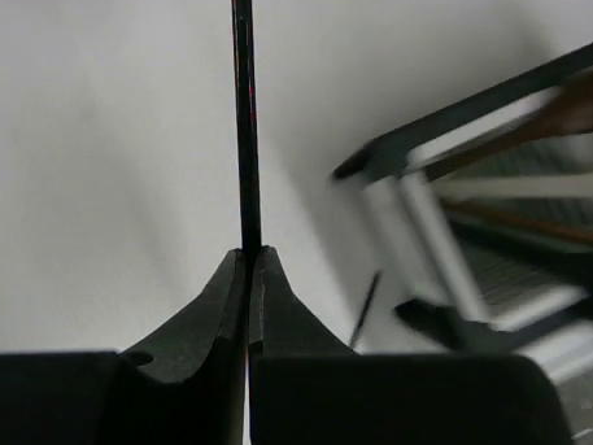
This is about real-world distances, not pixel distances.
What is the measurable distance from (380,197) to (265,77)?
14.4cm

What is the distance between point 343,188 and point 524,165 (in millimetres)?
128

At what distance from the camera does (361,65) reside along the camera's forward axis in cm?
35.8

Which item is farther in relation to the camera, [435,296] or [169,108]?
[169,108]

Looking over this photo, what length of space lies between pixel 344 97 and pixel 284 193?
0.079m

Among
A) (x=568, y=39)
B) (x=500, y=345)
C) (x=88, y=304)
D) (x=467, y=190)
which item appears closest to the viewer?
(x=500, y=345)

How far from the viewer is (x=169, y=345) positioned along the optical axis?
0.262 ft

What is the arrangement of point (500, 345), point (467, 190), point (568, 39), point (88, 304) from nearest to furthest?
point (500, 345)
point (467, 190)
point (88, 304)
point (568, 39)

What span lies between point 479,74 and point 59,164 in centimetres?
30.0

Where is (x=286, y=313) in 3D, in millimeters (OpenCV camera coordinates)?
(-2, 17, 96)

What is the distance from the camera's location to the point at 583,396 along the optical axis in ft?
1.017

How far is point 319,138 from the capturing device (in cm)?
35.4

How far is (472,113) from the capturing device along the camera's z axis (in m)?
0.230

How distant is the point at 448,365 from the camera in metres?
0.034

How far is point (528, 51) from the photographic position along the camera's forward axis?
0.369m

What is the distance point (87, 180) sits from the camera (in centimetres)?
34.0

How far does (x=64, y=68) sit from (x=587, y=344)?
0.347m

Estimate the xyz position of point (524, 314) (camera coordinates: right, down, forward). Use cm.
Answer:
(9.8, 4.0, 22.7)

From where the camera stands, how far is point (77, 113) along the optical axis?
34.1 cm

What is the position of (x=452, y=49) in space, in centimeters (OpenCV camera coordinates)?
(11.1, -12.3, 36.4)

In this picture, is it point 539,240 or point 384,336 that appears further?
point 384,336

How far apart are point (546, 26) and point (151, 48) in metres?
0.285

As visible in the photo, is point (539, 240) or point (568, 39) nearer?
point (539, 240)
